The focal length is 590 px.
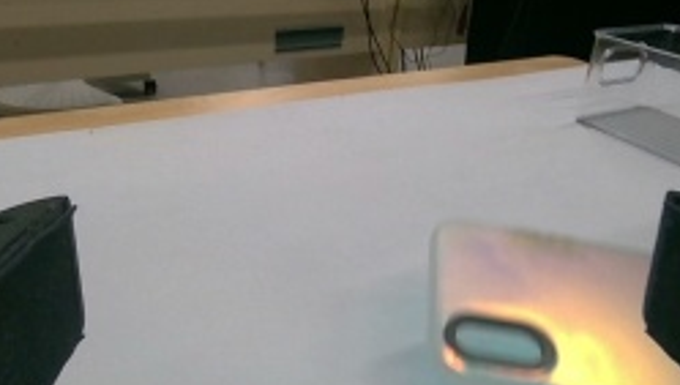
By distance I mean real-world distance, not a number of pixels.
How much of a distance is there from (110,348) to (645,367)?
0.18 metres

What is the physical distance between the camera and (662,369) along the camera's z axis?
0.617 feet

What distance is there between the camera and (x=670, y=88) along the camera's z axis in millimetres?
427

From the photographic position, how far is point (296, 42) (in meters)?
1.61

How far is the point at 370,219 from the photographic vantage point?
327mm

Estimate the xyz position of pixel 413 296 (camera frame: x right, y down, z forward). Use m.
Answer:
(0.032, 0.046, 0.269)

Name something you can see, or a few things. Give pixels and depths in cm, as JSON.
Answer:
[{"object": "case", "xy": [553, 315], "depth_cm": 20.2}]

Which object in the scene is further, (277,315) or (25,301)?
(277,315)

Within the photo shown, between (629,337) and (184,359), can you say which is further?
(184,359)

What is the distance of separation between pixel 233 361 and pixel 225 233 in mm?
91

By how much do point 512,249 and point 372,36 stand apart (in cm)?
156.2

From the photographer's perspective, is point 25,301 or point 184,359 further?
point 184,359

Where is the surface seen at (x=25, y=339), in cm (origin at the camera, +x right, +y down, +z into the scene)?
(-4.0, 1.9, 7.3)

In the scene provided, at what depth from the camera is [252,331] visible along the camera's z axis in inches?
9.40

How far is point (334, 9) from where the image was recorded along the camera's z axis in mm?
1620

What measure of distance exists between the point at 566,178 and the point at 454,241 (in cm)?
20.1

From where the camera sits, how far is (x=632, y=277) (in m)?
0.22

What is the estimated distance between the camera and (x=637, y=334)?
0.20 meters
